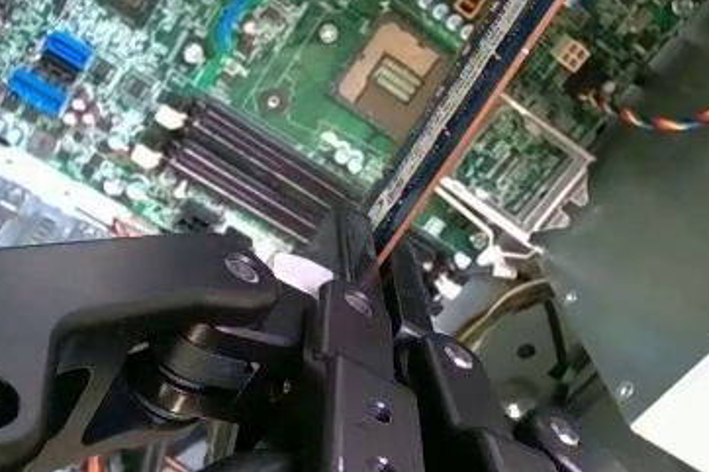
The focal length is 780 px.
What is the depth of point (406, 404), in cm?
9.8
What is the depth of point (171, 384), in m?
0.103
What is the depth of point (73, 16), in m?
0.316
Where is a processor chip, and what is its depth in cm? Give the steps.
Position in the image: (394, 77)
Opposite edges: (366, 118), (420, 38)
Span in the image = √((420 − 366)² + (118 − 38)²) = 97 px
Actual span ≈ 4.0 cm
Distance from the camera = focal length × actual span / span in the image = 780 × 4.0 / 97 = 32.2 cm
